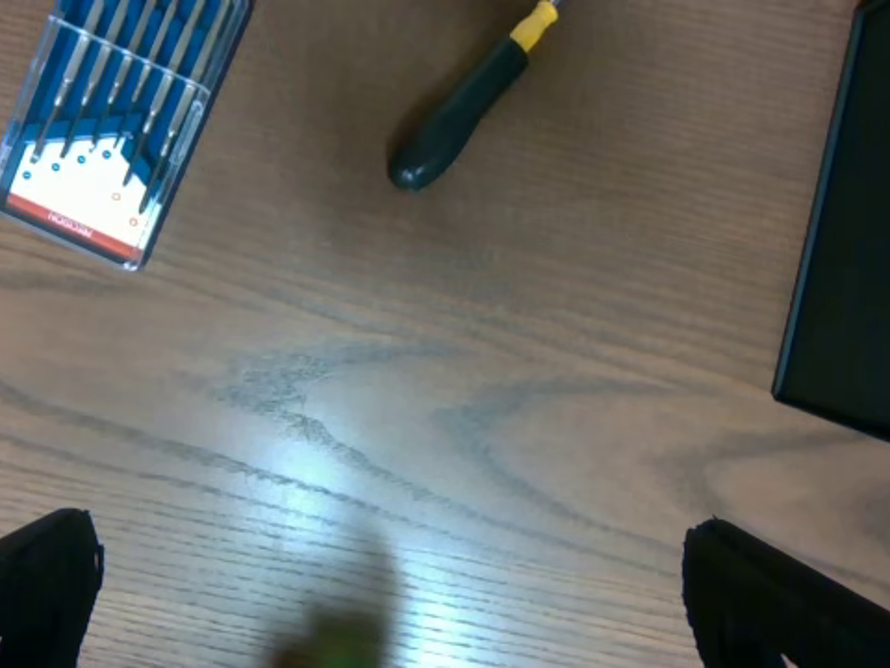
[request] In order to align with the yellow-collared screwdriver at (434, 145), should the arm translate left or right?
[reply] Right, I think.
[request] how far in front of the tool tip is the yellow-collared screwdriver at (434, 145), along the approach
[reply] That'd be 192 millimeters.
